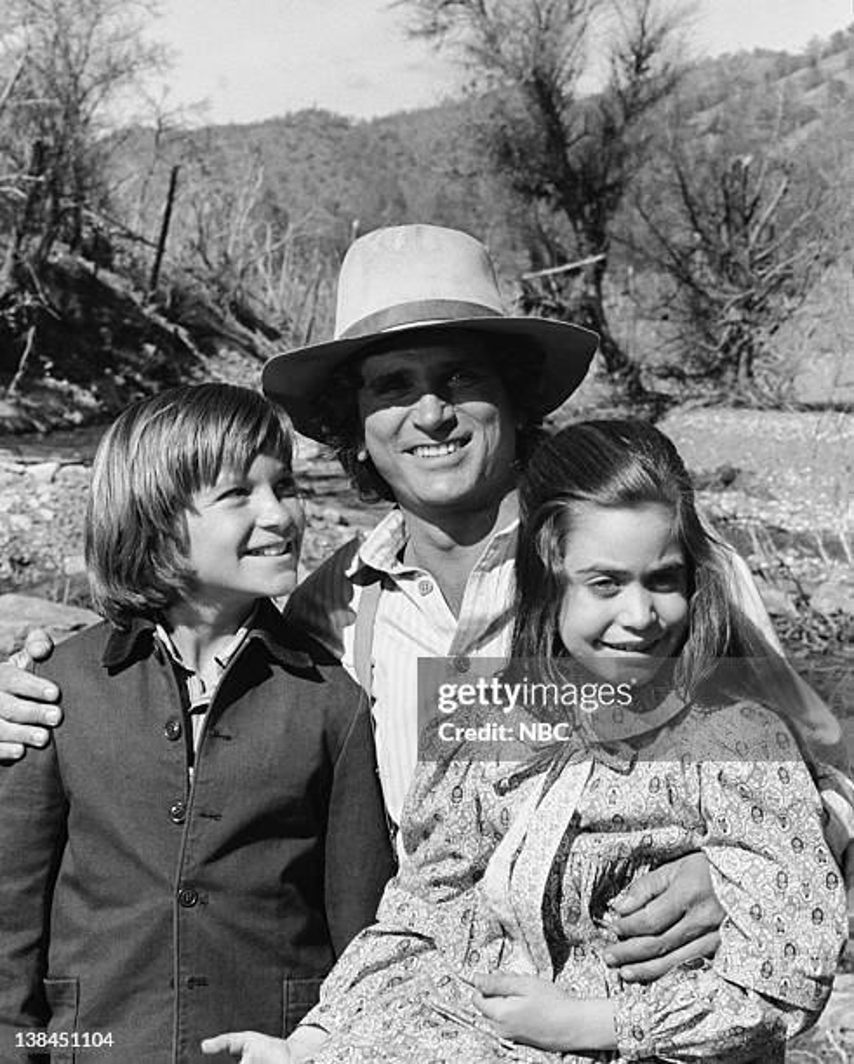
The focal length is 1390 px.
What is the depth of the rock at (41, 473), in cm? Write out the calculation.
Edge pixels: (26, 471), (60, 467)
Real span ≈ 25.1 cm
Span in the image = √((60 − 26)² + (471 − 467)²) = 34 px
Depth = focal length × real span / span in the image = 1390 × 25.1 / 34 = 1026.1 cm
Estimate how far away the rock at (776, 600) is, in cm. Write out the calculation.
Edge pixels: (755, 577), (797, 615)
Real span ≈ 30.6 cm
Span in the image = √((797 − 755)² + (615 − 577)²) = 57 px
Depth = focal length × real span / span in the image = 1390 × 30.6 / 57 = 746.2 cm
